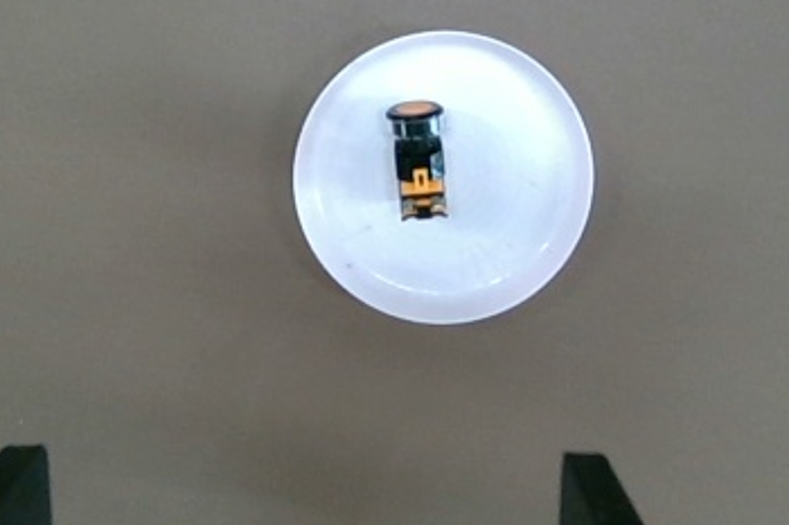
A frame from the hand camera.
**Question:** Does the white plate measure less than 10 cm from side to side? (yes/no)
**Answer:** no

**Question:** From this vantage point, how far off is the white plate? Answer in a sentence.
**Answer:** Looking through the camera, the white plate is about 54.8 cm away.

